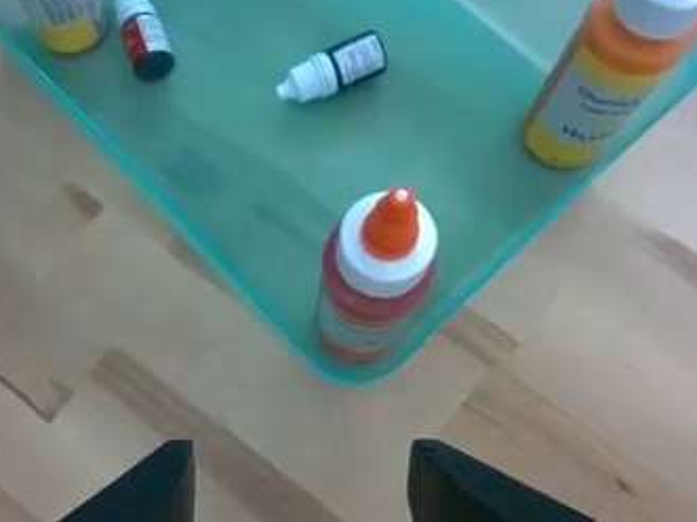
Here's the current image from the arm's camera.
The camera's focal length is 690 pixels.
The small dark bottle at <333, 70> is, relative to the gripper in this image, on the right.
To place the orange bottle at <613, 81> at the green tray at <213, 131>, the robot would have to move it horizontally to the left in the image.
